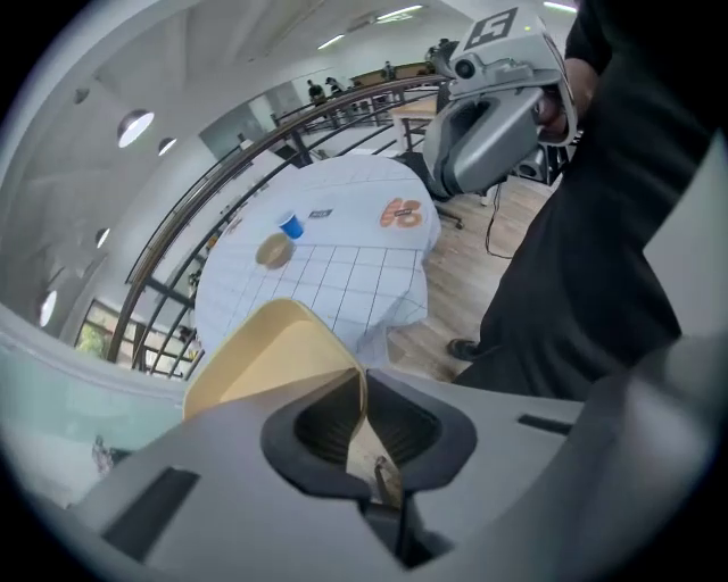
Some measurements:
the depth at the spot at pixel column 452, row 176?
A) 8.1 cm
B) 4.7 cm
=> A
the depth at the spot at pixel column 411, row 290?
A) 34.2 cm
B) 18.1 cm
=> A
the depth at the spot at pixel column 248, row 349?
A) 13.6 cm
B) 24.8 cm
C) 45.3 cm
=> A
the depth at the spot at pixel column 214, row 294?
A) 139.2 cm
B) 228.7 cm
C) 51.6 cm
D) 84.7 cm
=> C
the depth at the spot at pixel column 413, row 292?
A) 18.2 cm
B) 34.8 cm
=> B
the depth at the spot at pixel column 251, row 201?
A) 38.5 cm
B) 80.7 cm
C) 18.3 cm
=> B
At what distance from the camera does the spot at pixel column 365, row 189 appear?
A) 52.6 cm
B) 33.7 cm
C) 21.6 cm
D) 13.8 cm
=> A
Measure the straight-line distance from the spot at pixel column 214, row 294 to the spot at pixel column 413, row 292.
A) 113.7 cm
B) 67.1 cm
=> B
